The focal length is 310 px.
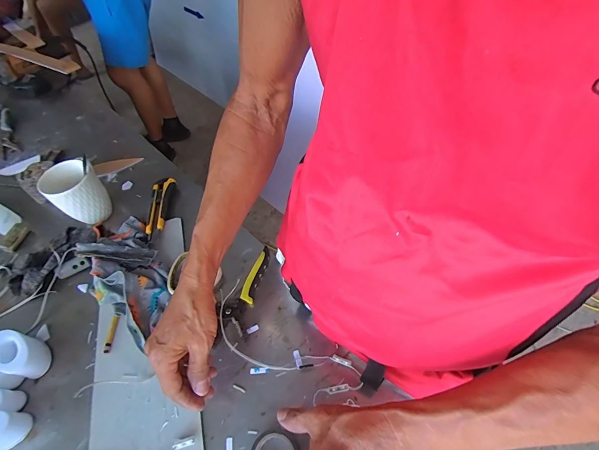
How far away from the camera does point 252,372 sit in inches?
16.83

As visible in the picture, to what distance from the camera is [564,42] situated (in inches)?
4.87

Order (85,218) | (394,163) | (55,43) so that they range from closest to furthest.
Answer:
(394,163), (85,218), (55,43)

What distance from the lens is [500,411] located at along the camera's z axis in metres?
0.258

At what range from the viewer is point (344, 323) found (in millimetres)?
313

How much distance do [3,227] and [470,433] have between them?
0.786m

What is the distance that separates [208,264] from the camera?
0.361 metres

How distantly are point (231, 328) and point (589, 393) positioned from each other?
39.0 cm

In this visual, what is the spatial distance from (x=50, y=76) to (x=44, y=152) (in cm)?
36.2

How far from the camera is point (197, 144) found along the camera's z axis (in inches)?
76.43

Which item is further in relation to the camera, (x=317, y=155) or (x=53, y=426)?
(x=53, y=426)

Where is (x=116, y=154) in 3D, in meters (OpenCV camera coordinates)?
(-0.421, -0.163, 0.723)

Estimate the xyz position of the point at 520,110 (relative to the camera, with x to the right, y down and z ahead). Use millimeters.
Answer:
(104, -54, 148)

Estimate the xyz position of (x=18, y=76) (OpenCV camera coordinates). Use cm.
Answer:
(-81.7, -43.1, 91.2)

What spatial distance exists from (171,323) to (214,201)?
5.64 inches

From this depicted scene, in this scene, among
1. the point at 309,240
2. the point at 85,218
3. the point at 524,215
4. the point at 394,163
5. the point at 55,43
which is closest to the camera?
the point at 524,215

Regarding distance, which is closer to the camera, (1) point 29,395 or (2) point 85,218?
(1) point 29,395

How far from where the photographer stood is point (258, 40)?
29.2cm

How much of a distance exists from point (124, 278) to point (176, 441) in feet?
0.747

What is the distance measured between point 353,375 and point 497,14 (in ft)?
1.314

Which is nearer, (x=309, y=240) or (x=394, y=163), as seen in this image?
(x=394, y=163)

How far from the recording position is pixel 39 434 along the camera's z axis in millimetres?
408

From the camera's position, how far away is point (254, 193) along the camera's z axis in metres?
0.408
